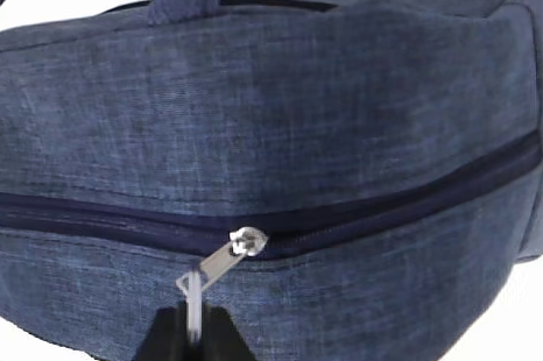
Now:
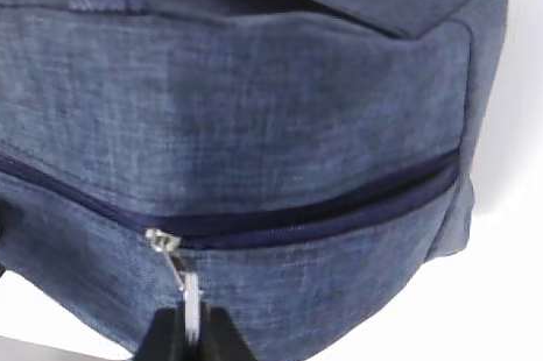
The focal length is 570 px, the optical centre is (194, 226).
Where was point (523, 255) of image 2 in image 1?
out of view
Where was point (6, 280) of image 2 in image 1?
hidden
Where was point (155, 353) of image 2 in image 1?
on the gripper
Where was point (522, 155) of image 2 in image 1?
out of view
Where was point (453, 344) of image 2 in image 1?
out of view
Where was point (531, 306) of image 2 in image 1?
out of view
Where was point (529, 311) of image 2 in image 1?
out of view
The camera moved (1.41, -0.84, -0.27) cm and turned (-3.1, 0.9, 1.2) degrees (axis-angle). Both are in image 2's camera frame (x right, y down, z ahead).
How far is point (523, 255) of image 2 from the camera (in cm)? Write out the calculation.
Match in image 1: out of view, so can't triangulate
Depth by eye ~ 28.4 cm
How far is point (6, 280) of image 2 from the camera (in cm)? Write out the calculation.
Match in image 1: hidden, so can't triangulate
Depth by eye ~ 55.0 cm
